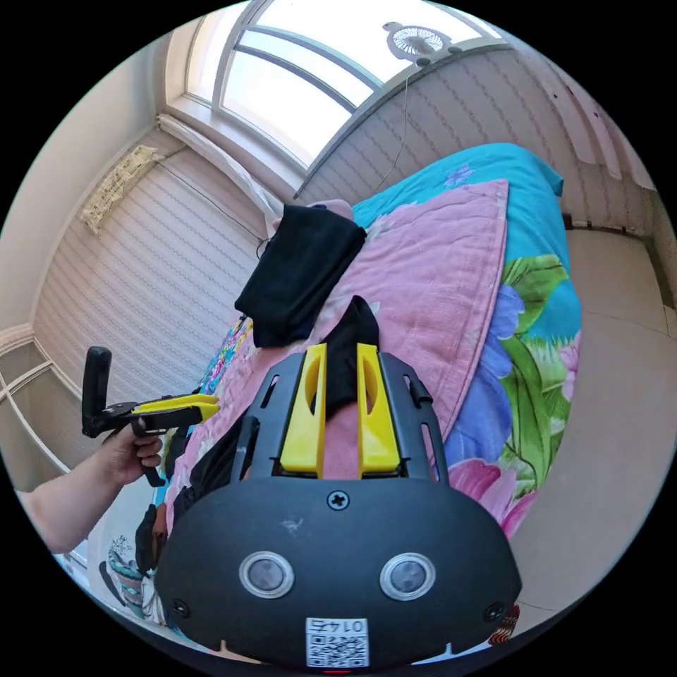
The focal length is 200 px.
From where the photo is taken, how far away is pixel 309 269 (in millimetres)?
437

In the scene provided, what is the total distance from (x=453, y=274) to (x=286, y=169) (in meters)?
2.085

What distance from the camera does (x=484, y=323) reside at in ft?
0.487

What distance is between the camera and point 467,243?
195 mm

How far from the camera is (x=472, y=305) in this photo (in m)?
0.162

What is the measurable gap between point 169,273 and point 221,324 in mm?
786

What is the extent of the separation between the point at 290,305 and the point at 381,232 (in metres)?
0.278

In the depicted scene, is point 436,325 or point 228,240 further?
point 228,240

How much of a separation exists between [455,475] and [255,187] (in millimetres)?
2262

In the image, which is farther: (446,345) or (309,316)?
(309,316)

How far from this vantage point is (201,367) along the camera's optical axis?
6.057ft

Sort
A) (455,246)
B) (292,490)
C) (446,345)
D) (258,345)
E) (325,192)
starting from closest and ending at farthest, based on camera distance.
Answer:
(292,490), (446,345), (455,246), (258,345), (325,192)

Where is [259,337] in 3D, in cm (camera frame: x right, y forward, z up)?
(-22.8, 54.9, 2.3)

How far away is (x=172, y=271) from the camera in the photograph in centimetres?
150.1

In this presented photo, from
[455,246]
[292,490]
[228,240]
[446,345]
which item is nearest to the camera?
[292,490]

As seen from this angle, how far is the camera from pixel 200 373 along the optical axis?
1.854 m

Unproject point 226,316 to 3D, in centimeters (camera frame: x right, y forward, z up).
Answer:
(-118.1, 189.4, 29.9)

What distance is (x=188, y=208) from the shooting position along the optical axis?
138.7cm

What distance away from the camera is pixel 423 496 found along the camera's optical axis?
0.043 m

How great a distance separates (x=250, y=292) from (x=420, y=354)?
45.5 centimetres

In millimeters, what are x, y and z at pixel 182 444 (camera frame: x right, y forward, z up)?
(-976, 920, -619)

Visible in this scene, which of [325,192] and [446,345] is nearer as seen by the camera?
[446,345]

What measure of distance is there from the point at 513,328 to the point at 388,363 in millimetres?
135
